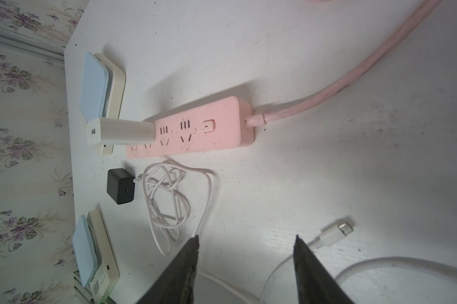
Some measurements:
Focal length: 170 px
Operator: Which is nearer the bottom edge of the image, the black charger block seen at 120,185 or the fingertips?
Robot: The fingertips.
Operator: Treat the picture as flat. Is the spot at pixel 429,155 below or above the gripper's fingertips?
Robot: Above.
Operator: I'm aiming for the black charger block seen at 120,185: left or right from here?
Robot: left
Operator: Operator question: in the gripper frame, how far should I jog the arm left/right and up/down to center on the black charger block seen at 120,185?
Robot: Left: 22.0 cm and down: 9.9 cm.
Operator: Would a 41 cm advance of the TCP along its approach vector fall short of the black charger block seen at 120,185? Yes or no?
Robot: No.
